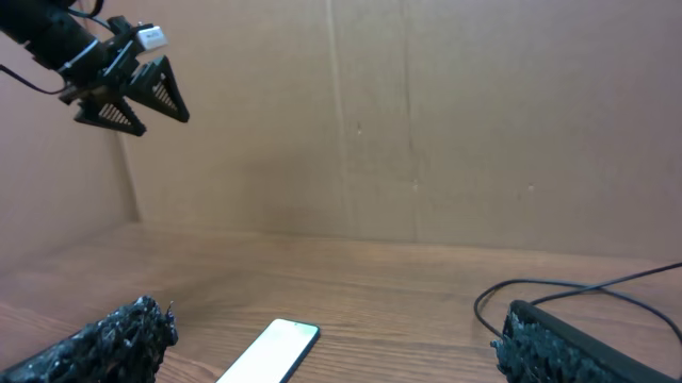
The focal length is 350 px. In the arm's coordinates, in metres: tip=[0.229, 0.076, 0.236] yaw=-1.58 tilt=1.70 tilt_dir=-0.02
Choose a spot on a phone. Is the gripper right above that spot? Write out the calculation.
Phone: at (266, 365)
Spot straight below the gripper: below the image
Error right in the image ≈ -0.116 m
Error up in the image ≈ 0.244 m
Image right, in the arm's axes = (cos(yaw), sin(yaw)) = (cos(-1.58), sin(-1.58)) = (-0.009, -1.000)
Image up, in the arm's axes = (-sin(yaw), cos(yaw)) = (1.000, -0.009)
Move = error right * image right + error up * image up = -0.116 * (-0.009, -1.000) + 0.244 * (1.000, -0.009) = (0.245, 0.114) m
Target = tip + move = (0.229, 0.076) + (0.245, 0.114) = (0.474, 0.190) m
Length of the move = sqrt(0.245^2 + 0.114^2) = 0.270 m
Lined up (within 0.02 m)? 0.270 >= 0.02, so no
